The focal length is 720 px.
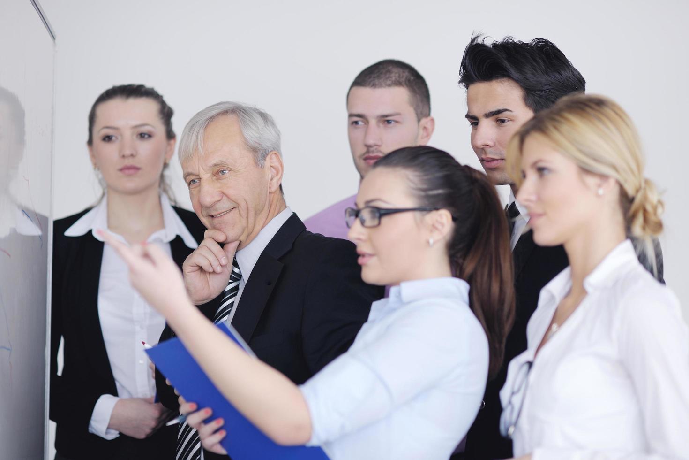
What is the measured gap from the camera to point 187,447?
222 centimetres

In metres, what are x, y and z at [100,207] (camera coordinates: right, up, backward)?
(-1.21, 0.11, -3.58)

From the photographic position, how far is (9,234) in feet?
6.85

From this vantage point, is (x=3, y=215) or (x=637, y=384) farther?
(x=3, y=215)

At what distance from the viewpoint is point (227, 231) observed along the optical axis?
2.29 meters

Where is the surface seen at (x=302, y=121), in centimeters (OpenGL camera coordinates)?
(-25, 64, -426)

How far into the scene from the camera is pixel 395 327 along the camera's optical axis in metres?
1.46

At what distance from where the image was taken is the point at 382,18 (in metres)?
4.25

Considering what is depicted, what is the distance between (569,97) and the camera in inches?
62.0

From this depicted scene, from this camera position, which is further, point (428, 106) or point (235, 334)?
point (428, 106)

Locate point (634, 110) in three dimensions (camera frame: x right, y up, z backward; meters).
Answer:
(1.66, 0.68, -4.12)

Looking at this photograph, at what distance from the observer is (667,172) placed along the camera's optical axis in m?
4.10

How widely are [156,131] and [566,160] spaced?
9.16 ft

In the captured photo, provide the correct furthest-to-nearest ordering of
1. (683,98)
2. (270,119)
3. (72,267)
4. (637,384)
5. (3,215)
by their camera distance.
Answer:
(683,98), (72,267), (270,119), (3,215), (637,384)

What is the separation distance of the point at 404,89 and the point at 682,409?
256 centimetres

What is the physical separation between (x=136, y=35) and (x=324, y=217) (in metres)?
1.58

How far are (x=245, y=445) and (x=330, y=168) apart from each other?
2.82 m

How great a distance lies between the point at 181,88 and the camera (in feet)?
13.8

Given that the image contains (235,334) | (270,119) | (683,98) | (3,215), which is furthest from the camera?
(683,98)

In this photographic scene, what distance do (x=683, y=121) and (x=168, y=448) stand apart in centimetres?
325

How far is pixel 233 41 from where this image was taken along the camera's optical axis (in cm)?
422

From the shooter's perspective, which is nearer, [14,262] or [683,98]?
[14,262]

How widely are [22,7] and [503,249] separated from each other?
161cm
